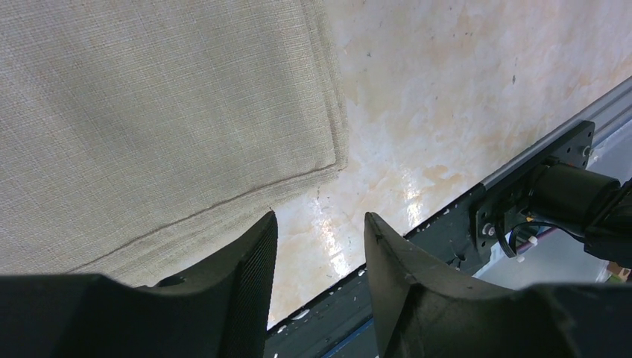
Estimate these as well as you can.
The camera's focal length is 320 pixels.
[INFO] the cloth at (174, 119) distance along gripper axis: 3.8 centimetres
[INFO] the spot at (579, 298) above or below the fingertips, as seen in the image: Below
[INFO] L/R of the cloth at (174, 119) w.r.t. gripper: Left
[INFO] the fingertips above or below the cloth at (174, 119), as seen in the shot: Below
